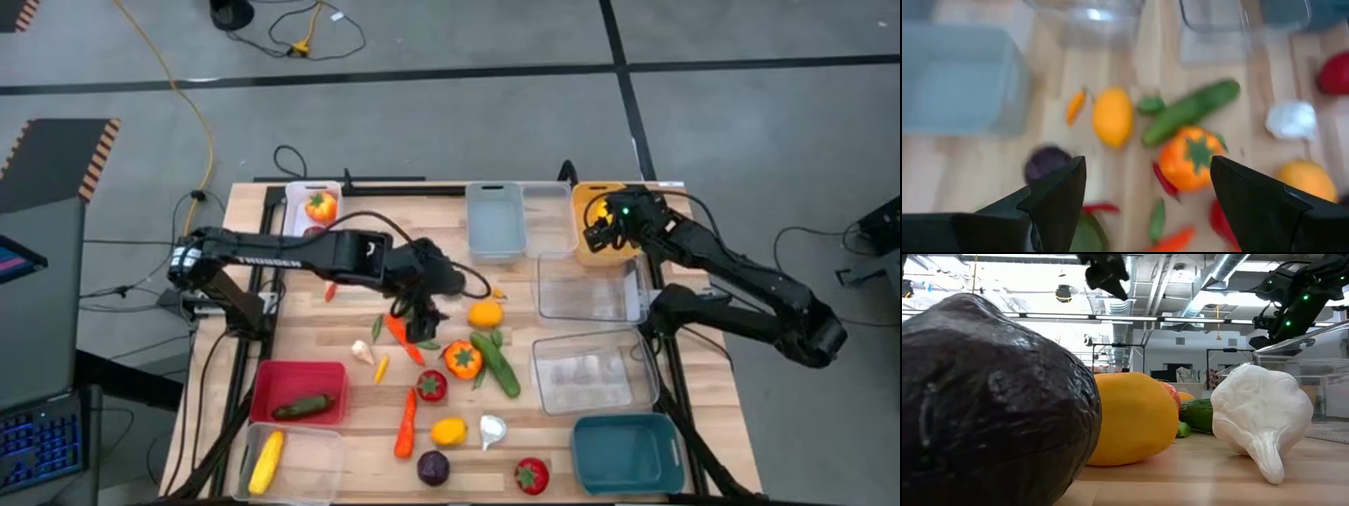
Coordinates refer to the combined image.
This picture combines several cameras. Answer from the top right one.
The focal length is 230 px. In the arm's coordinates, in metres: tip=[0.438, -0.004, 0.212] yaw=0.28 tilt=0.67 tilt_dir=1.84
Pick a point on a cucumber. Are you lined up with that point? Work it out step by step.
Cucumber: at (1192, 110)
Where the gripper would land, going straight down: (1135, 191)
Gap right in the image ≈ 0.078 m
Gap up in the image ≈ 0.102 m
Image right, in the arm's axes = (cos(yaw), sin(yaw)) = (cos(0.28), sin(0.28)) = (0.961, 0.276)
Image up, in the arm's axes = (-sin(yaw), cos(yaw)) = (-0.276, 0.961)
Move = gap right × image right + gap up × image up = 0.078 × (0.961, 0.276) + 0.102 × (-0.276, 0.961) = (0.047, 0.120) m
Target = tip + move = (0.438, -0.004) + (0.047, 0.120) = (0.485, 0.116) m
Length of the move = √(0.047² + 0.120²) = 0.129 m
Lined up (within 0.02 m)? 0.129 ≥ 0.02, so no
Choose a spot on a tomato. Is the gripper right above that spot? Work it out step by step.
Tomato: at (1188, 158)
Where the gripper would land, going straight down: (1135, 191)
Gap right in the image ≈ 0.062 m
Gap up in the image ≈ 0.034 m
Image right, in the arm's axes = (cos(yaw), sin(yaw)) = (cos(0.28), sin(0.28)) = (0.961, 0.276)
Image up, in the arm's axes = (-sin(yaw), cos(yaw)) = (-0.276, 0.961)
Move = gap right × image right + gap up × image up = 0.062 × (0.961, 0.276) + 0.034 × (-0.276, 0.961) = (0.050, 0.050) m
Target = tip + move = (0.438, -0.004) + (0.050, 0.050) = (0.488, 0.046) m
Length of the move = √(0.050² + 0.050²) = 0.071 m
Lined up (within 0.02 m)? 0.071 ≥ 0.02, so no
